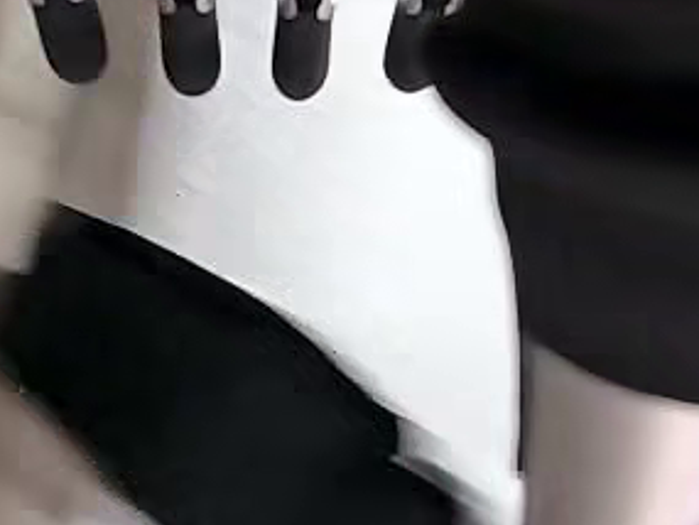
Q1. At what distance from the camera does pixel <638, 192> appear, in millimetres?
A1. 73

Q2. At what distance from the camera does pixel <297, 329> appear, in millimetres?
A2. 466

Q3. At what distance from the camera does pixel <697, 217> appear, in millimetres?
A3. 72

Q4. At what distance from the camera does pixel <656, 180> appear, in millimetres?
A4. 72

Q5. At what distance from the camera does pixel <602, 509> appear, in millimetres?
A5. 102

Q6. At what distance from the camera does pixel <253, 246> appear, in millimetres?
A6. 463

